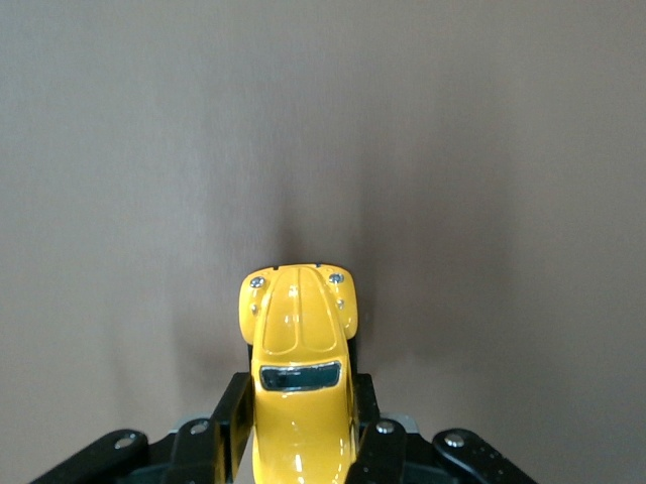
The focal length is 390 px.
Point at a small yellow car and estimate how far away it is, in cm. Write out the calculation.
Position in the image: (297, 308)
Edge pixels: (251, 374), (351, 374)
Size in pixels = 351 - 251 = 100 px
Physical size: about 3.7 cm
Depth = focal length * physical size / size in pixels = 390 * 3.7 / 100 = 14.4 cm
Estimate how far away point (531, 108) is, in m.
0.167
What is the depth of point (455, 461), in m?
0.099
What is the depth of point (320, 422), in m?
0.138
